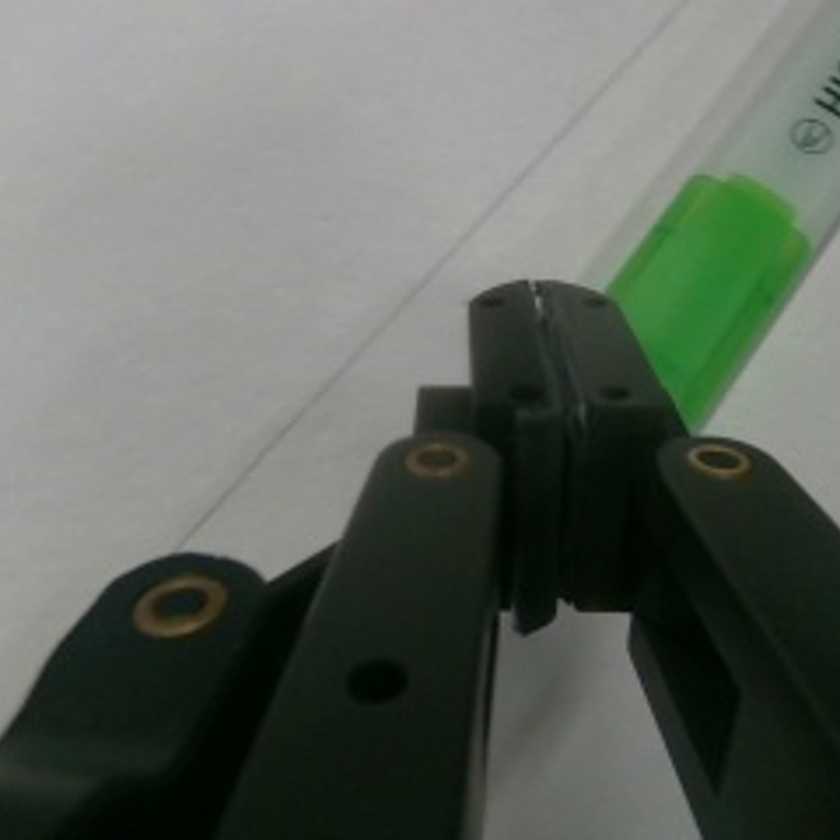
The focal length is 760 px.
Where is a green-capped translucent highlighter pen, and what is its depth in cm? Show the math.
Location: (715, 264)
Edge pixels: (724, 138), (837, 215)
Size in the image = sqrt((837 - 724)^2 + (215 - 138)^2) = 137 px
Physical size ≈ 2.3 cm
Distance from the camera = focal length * physical size / size in the image = 760 * 2.3 / 137 = 12.8 cm
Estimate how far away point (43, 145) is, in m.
0.137
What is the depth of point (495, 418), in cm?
8.4
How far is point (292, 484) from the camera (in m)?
0.122
